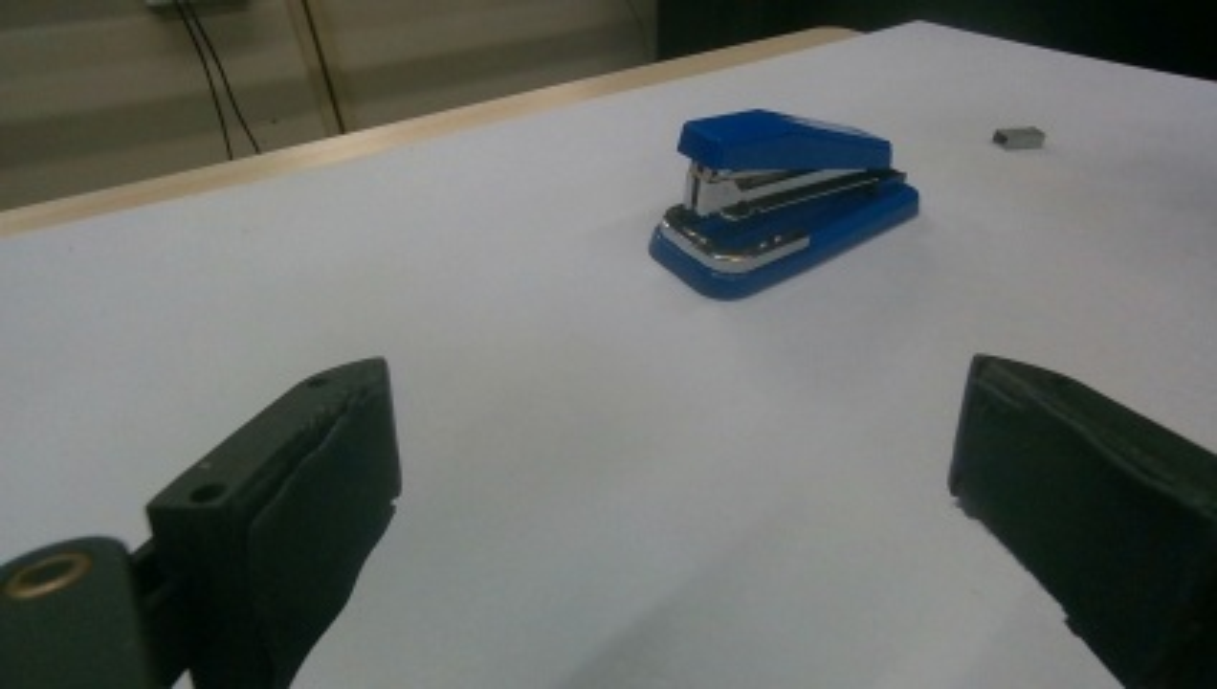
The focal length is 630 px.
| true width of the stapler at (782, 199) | 6.8 cm. |
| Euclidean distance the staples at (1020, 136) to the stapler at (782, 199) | 20.1 cm. |
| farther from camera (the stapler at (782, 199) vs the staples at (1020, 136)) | The staples. |
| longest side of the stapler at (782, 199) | 10.9 cm. |
